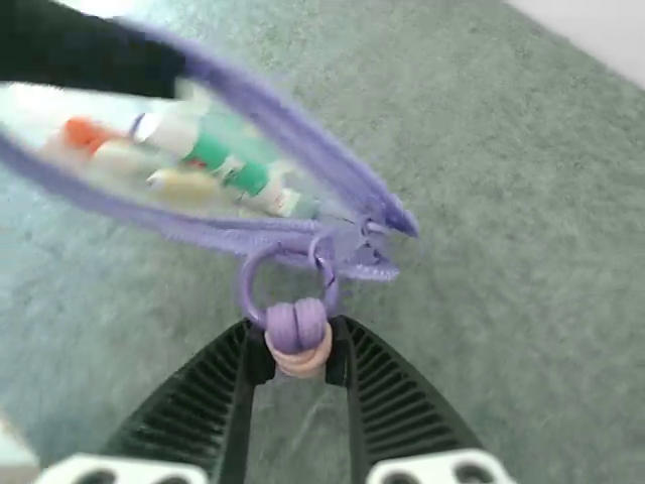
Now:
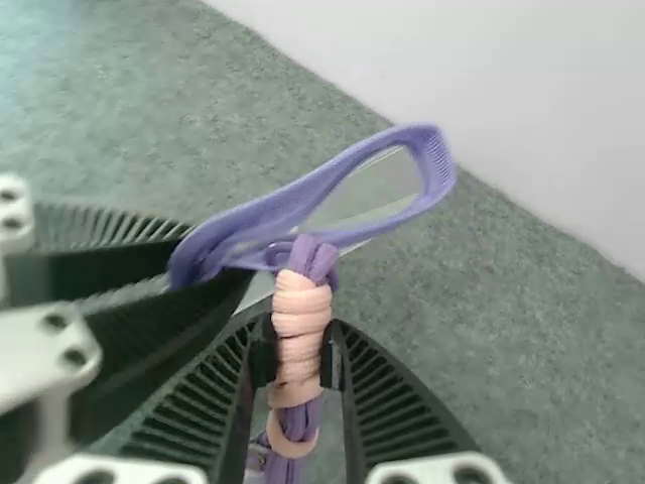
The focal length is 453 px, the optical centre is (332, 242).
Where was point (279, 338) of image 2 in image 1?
moved
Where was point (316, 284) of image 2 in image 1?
moved
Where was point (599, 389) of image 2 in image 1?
out of view
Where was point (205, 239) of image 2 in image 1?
moved
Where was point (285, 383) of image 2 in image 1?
moved
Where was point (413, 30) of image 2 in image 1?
out of view
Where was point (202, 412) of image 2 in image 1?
on the gripper
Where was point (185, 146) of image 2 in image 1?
[398, 104]
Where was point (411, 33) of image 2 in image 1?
out of view
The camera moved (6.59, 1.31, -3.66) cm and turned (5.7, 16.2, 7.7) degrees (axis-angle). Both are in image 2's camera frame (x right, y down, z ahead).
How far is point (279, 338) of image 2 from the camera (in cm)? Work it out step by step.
Match in image 1: it moved, so can't triangulate
Depth by eye ≈ 11.6 cm
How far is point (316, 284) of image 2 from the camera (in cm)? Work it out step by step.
Match in image 1: it moved, so can't triangulate
Depth by eye ≈ 12.2 cm
